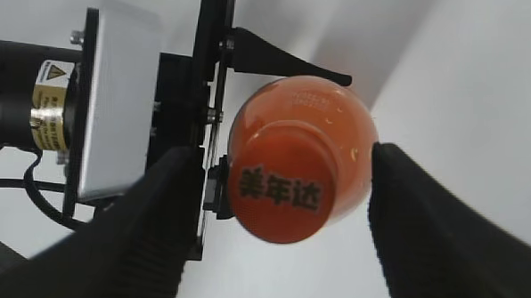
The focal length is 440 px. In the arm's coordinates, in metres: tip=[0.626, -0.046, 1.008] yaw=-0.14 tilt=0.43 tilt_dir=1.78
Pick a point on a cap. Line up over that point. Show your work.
Cap: at (283, 192)
Going straight down, the gripper lands at: (282, 180)
Error right in the picture ≈ 0.000 m
Error up in the picture ≈ -0.003 m
Picture right, in the arm's axes = (cos(yaw), sin(yaw)) = (cos(-0.14), sin(-0.14)) = (0.990, -0.140)
Picture up, in the arm's axes = (-sin(yaw), cos(yaw)) = (0.140, 0.990)
Move = error right × picture right + error up × picture up = 0.000 × (0.990, -0.140) + (-0.003) × (0.140, 0.990) = (0.000, -0.003) m
New position = tip + move = (0.626, -0.046) + (0.000, -0.003) = (0.626, -0.049) m
Distance to move = √(0.000² + (-0.003)²) = 0.003 m
Lined up to begin with (within 0.02 m)? 0.003 < 0.02, so yes
